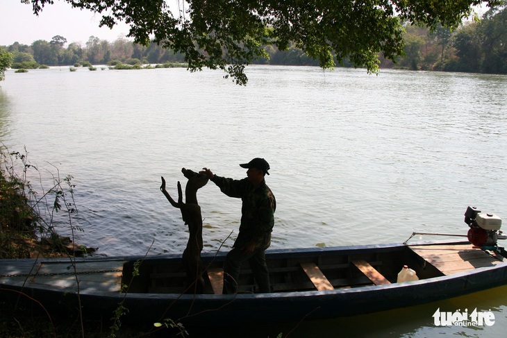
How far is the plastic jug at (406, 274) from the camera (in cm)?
662.9
